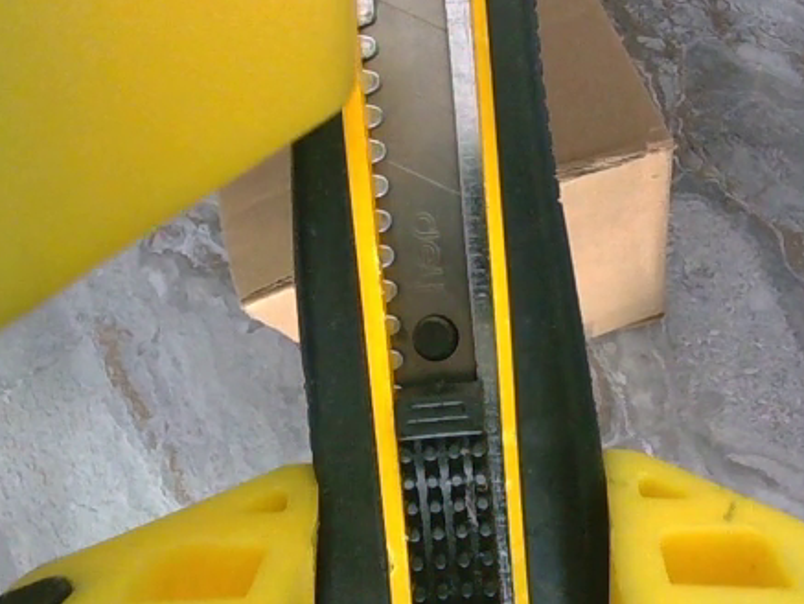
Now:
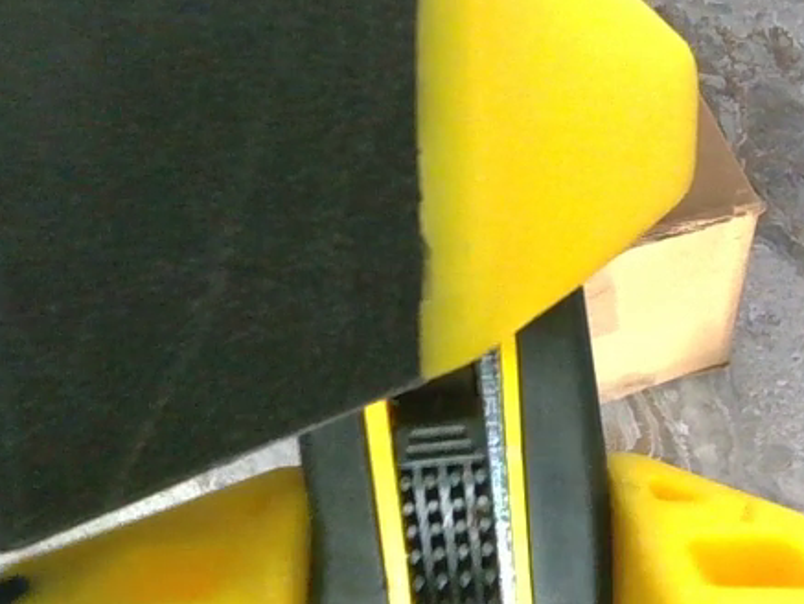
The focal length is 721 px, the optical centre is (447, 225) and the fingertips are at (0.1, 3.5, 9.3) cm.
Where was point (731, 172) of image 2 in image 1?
[645, 109]
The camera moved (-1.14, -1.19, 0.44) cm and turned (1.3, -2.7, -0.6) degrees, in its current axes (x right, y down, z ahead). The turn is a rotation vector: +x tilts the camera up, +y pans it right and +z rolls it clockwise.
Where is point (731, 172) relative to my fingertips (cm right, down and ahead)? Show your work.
Same point in image 1: (645, 109)
Lens distortion: small
Corrected for the turn = (645, 109) rotated by (-1.3, 2.7, 0.6) degrees = (682, 126)
Disparity in x = 682 − 731 = -49 px
Pixels from centre = 682 − 447 = 235 px
Depth = (focal length × move right − pixels from centre × move ahead) / disparity = (721 × (-1.14) − 235 × 0.44) / (-49) = (-821.94 − 103.4) / (-49) = -925.34 / (-49) = 18.9 cm
Right of the camera = (x − centre x) × depth / focal length = (731 − 447) × 18.9 / 721 = 7.4 cm
Down from the camera = (y − centre y) × depth / focal length = (172 − 225) × 18.9 / 721 = -1.4 cm
Offset = (right, down, depth) − fingertips = (7.4, -1.4, 18.9) − (0.1, 3.5, 9.3) = (7.3, -4.9, 9.6) cm
Between the fingers? no
